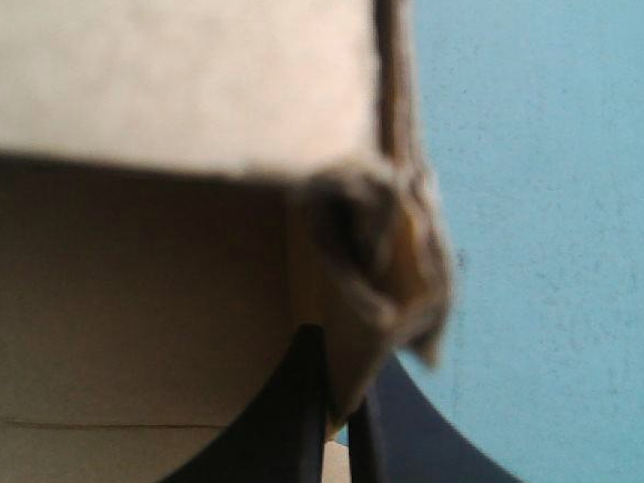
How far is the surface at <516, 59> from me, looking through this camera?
30.3 cm
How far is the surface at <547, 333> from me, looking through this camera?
25.1 cm
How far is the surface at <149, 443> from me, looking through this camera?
19.8 cm
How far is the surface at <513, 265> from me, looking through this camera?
26.1 cm
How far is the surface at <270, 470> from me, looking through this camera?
6.9 cm
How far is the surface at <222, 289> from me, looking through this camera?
19.7 cm
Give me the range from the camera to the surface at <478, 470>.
6.9 cm
